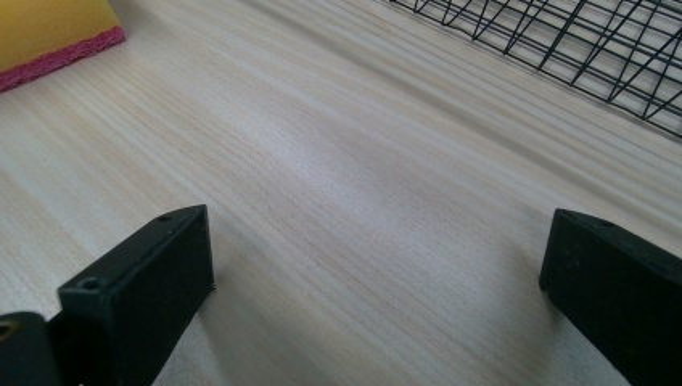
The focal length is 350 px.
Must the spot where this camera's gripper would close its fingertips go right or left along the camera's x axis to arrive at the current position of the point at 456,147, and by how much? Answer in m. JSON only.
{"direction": "right", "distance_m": 0.031}

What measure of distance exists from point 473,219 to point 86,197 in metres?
0.123

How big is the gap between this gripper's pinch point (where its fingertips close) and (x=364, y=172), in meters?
0.013

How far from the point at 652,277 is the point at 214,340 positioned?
0.095 meters

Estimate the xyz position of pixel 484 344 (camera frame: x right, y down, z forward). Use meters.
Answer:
(0.038, 0.040, 0.091)

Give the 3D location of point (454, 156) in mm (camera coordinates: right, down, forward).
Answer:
(38, -12, 117)

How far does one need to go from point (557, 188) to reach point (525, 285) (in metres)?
0.035

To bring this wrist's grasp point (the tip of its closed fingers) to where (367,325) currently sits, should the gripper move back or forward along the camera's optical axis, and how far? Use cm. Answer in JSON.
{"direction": "back", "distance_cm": 1.9}

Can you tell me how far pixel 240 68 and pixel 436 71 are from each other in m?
0.077

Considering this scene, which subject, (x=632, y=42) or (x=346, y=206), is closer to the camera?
(x=346, y=206)

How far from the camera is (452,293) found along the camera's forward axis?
0.318ft

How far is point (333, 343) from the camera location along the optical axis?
0.092 m

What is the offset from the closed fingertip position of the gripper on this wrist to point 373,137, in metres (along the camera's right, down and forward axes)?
(0.003, -0.026, 0.009)

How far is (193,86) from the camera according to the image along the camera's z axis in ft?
0.436

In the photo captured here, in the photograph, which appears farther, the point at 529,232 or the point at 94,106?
the point at 94,106

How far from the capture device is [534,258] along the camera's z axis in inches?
3.99

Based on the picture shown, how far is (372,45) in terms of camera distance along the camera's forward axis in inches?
5.60

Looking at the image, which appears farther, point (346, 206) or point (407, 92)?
point (407, 92)

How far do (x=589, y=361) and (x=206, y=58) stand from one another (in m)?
0.161

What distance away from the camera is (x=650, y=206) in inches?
4.26

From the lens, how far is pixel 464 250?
103 mm

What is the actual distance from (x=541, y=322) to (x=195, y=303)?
0.288 feet

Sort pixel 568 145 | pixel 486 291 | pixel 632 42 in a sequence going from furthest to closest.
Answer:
1. pixel 632 42
2. pixel 568 145
3. pixel 486 291

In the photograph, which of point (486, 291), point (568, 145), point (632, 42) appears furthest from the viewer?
point (632, 42)

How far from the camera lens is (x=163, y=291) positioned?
63mm

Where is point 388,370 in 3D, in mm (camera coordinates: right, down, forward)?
(12, 45, 88)

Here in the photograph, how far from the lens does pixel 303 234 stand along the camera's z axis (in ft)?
0.346
